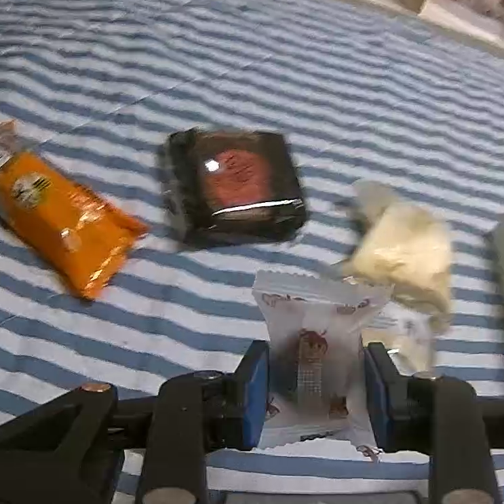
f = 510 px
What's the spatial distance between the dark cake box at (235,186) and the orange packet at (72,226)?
That's roughly 9.9 centimeters.
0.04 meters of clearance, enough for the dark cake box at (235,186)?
Nope.
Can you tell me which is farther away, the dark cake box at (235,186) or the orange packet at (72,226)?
The dark cake box is the more distant one.
